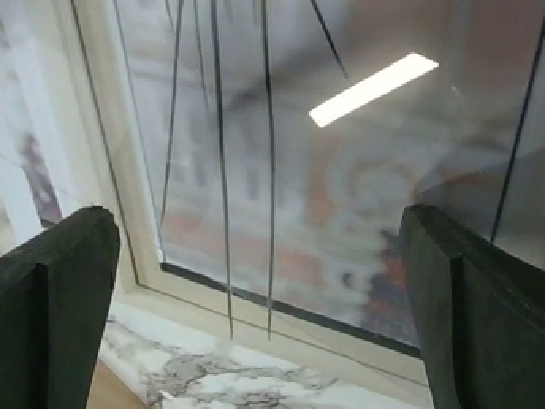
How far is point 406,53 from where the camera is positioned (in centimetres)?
12.5

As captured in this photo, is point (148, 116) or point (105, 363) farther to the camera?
point (105, 363)

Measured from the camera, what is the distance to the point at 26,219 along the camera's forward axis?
0.24 meters

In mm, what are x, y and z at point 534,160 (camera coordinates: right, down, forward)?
(55, -9, 128)

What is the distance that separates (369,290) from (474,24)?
0.279ft

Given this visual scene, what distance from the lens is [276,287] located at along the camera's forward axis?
0.636ft

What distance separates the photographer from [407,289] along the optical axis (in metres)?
0.16

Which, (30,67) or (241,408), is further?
(241,408)

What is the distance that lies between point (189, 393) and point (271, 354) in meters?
0.07

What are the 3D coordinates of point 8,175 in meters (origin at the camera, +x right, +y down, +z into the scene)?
(-0.096, -0.011, 0.227)

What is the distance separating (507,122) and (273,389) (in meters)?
0.15

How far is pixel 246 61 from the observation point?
5.68 inches

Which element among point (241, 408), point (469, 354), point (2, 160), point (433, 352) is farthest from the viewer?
point (241, 408)

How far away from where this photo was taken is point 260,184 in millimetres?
169

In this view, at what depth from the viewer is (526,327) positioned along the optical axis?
0.08m

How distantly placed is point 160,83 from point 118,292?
0.10 m

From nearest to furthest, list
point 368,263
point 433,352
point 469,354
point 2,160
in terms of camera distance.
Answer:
point 469,354
point 433,352
point 368,263
point 2,160

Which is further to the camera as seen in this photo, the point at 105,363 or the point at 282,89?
the point at 105,363

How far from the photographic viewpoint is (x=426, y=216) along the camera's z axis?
13.6 cm

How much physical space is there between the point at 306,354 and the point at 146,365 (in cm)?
9.8

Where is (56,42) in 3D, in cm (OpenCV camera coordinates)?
(-6.0, -4.5, 16.9)

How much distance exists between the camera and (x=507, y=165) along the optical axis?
13.2 cm

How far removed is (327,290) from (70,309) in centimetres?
8.4
